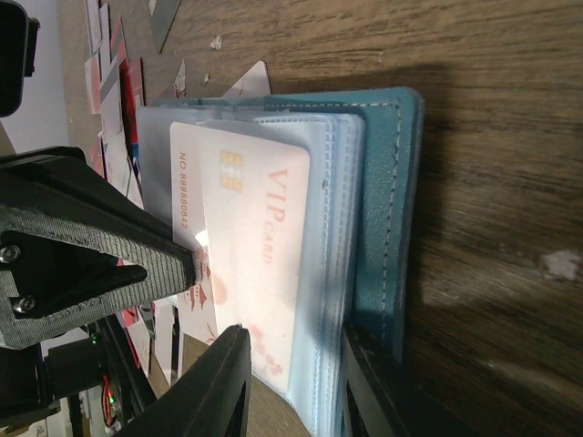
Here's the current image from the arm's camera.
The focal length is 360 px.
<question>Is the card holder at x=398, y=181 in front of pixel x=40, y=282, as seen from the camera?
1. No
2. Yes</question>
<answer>2. Yes</answer>
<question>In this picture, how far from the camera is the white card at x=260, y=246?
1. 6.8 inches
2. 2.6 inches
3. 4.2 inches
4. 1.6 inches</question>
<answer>3. 4.2 inches</answer>
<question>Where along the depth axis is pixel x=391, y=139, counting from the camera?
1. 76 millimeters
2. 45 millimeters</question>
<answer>1. 76 millimeters</answer>
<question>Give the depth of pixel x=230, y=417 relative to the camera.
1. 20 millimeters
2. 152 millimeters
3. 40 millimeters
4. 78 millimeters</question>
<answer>4. 78 millimeters</answer>
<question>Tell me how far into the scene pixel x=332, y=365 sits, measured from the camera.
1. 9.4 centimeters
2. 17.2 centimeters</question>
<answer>1. 9.4 centimeters</answer>
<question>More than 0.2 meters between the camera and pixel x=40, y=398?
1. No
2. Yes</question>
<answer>2. Yes</answer>
